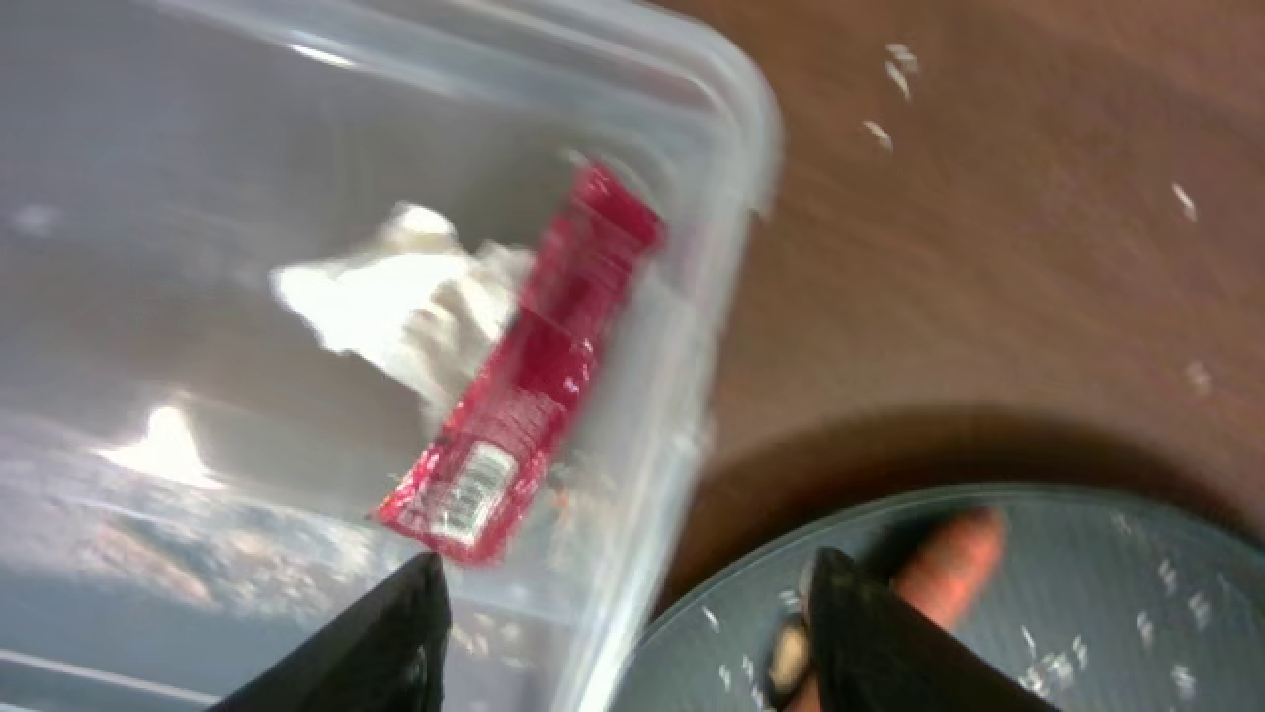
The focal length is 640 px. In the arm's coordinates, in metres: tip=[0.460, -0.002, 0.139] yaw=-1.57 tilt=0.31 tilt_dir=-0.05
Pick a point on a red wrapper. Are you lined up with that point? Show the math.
Red wrapper: pixel (528, 386)
Spot straight below the gripper: (624, 390)
Gap right in the image ≈ -0.031 m
Gap up in the image ≈ 0.005 m
Image right, in the arm's axes = (cos(yaw), sin(yaw)) = (cos(-1.57), sin(-1.57)) = (0.001, -1.000)
Image up, in the arm's axes = (-sin(yaw), cos(yaw)) = (1.000, 0.001)
Move = gap right × image right + gap up × image up = -0.031 × (0.001, -1.000) + 0.005 × (1.000, 0.001) = (0.005, 0.031) m
New position = tip + move = (0.460, -0.002) + (0.005, 0.031) = (0.465, 0.029) m
Length of the move = √(0.005² + 0.031²) = 0.031 m
Lined up (within 0.02 m)? 0.031 ≥ 0.02, so no
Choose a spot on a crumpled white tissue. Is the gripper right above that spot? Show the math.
Crumpled white tissue: pixel (406, 307)
Spot straight below the gripper: (624, 390)
Gap right in the image ≈ -0.073 m
Gap up in the image ≈ 0.030 m
Image right, in the arm's axes = (cos(yaw), sin(yaw)) = (cos(-1.57), sin(-1.57)) = (0.001, -1.000)
Image up, in the arm's axes = (-sin(yaw), cos(yaw)) = (1.000, 0.001)
Move = gap right × image right + gap up × image up = -0.073 × (0.001, -1.000) + 0.030 × (1.000, 0.001) = (0.030, 0.073) m
New position = tip + move = (0.460, -0.002) + (0.030, 0.073) = (0.490, 0.071) m
Length of the move = √(0.030² + 0.073²) = 0.079 m
Lined up (within 0.02 m)? 0.079 ≥ 0.02, so no
